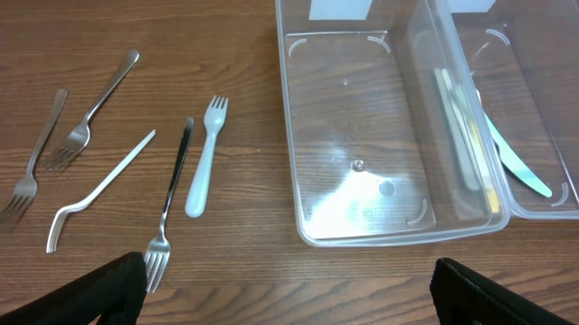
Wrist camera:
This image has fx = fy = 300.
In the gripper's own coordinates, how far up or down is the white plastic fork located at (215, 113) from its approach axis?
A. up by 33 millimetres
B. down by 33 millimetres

B.

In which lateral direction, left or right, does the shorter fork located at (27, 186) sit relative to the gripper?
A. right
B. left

B.

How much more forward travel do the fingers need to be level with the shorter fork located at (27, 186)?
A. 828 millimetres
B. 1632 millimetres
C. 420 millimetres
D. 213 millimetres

D.

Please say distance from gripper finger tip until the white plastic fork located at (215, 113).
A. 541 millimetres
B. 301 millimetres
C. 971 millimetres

B.

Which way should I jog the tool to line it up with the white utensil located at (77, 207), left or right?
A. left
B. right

A.

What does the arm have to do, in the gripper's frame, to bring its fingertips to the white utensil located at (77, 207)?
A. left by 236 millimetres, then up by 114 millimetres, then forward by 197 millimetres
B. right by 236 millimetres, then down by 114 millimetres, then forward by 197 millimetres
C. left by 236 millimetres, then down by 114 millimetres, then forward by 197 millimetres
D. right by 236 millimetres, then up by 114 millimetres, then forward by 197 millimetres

C.

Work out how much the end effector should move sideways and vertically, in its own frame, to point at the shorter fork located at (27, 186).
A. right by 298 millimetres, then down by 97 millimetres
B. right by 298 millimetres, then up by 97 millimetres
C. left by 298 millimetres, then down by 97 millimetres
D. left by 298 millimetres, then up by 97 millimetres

C.

